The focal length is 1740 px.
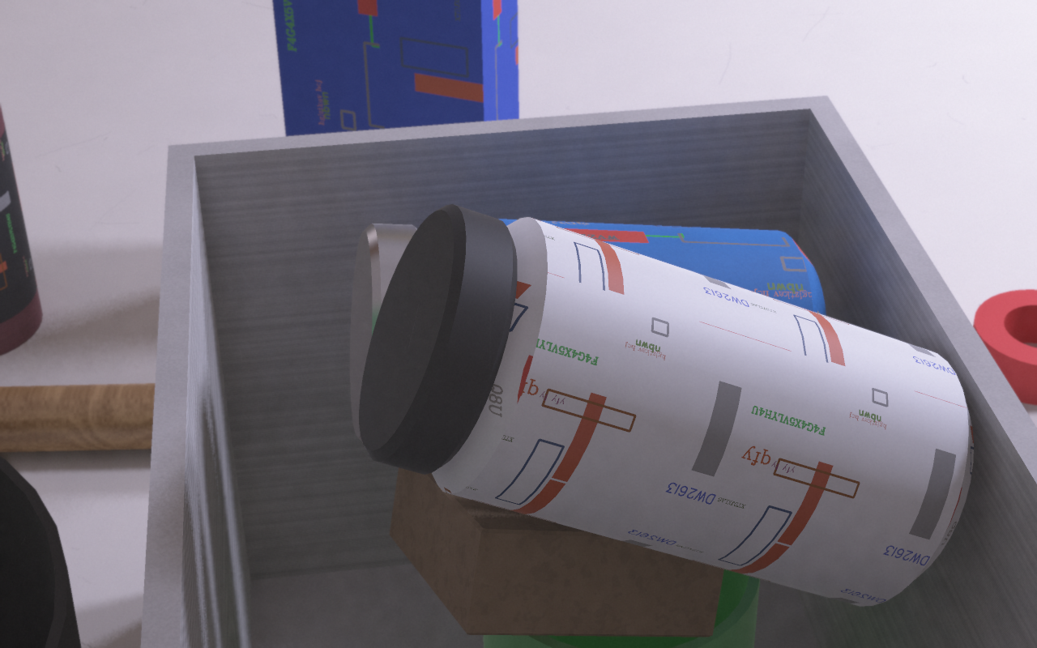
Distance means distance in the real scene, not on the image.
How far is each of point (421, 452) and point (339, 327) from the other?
17.8cm

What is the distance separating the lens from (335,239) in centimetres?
52.9

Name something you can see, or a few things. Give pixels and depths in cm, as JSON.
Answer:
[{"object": "jar", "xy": [664, 408], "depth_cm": 37.5}]

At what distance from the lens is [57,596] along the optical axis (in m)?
0.433

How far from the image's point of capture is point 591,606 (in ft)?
1.408

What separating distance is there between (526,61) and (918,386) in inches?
22.32

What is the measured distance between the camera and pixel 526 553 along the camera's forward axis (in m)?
0.420

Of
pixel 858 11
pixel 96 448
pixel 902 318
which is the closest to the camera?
pixel 902 318

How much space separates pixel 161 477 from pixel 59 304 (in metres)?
0.386

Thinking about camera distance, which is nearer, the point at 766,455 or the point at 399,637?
the point at 766,455

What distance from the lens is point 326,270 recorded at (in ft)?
1.754

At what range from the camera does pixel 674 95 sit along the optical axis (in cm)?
90.6

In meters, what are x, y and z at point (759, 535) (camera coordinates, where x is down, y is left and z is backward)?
(0.048, -0.054, -0.392)

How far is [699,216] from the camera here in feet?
1.781

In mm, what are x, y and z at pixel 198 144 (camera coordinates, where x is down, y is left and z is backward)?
(-53, 94, -512)

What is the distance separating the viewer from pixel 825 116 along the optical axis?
20.56 inches

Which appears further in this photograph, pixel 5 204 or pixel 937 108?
pixel 937 108

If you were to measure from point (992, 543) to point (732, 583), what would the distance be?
11.2 cm
